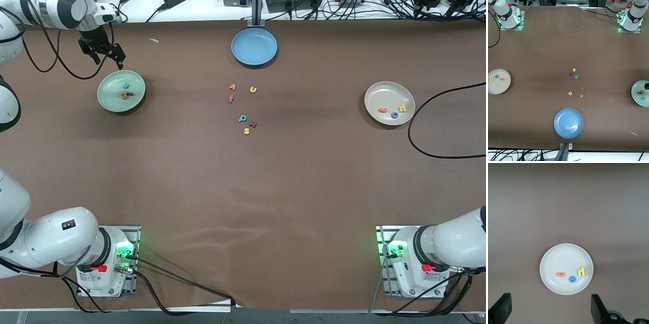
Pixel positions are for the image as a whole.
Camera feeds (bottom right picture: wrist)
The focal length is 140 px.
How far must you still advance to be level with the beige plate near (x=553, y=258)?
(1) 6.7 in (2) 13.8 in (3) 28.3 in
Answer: 2
